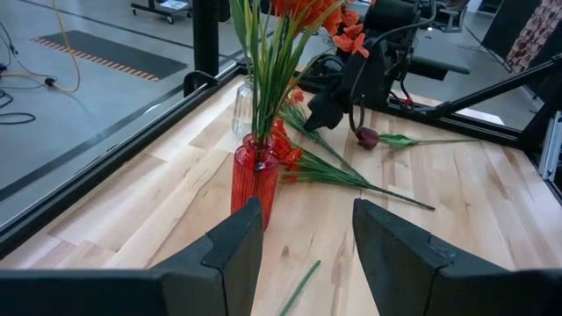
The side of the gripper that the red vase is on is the left.
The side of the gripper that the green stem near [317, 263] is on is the right.
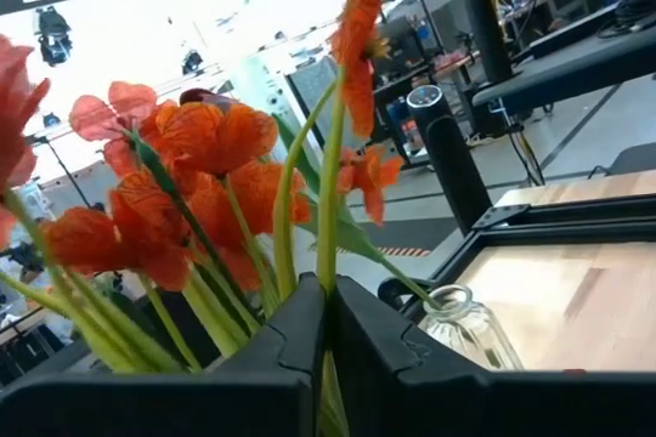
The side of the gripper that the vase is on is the right.
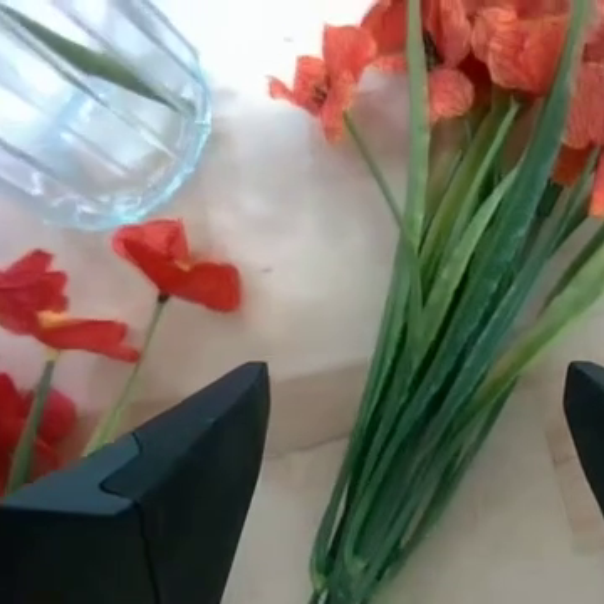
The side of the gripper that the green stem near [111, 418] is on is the left.
